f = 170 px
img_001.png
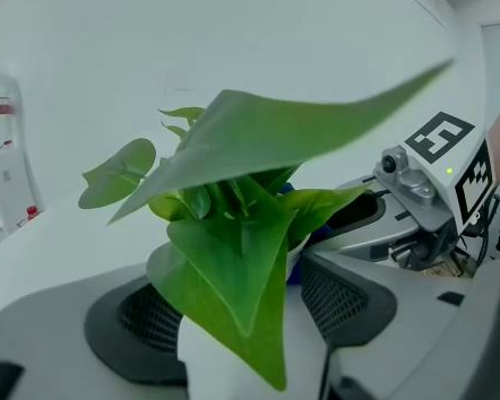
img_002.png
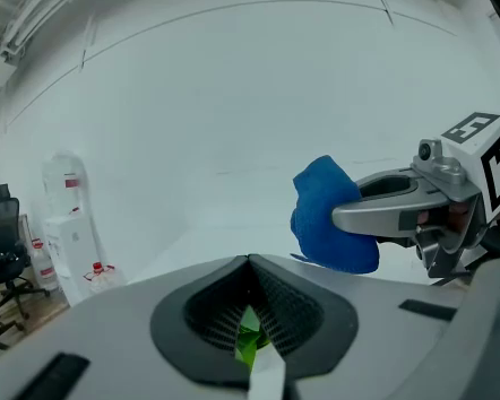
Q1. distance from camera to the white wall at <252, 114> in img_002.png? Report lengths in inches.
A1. 32.4 inches

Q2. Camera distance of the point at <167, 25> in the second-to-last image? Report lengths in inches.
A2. 18.7 inches

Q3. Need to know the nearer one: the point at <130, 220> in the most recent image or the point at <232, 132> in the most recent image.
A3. the point at <232, 132> in the most recent image

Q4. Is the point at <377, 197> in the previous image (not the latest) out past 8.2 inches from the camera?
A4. no

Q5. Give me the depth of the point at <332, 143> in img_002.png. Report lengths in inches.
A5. 32.4 inches

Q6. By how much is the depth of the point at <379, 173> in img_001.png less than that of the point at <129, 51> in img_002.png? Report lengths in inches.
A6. 23.9 inches

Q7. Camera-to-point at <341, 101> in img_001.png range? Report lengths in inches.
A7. 30.2 inches

